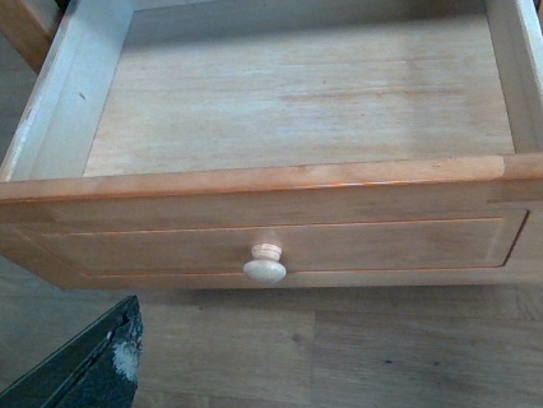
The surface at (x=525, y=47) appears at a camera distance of 304 mm.
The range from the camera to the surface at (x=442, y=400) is 546 mm.
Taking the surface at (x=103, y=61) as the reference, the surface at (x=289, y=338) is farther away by 174 mm.
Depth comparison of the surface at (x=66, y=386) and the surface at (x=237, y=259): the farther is the surface at (x=237, y=259).
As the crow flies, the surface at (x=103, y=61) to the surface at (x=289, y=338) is 374 mm.
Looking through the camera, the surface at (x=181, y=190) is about 253 mm away.
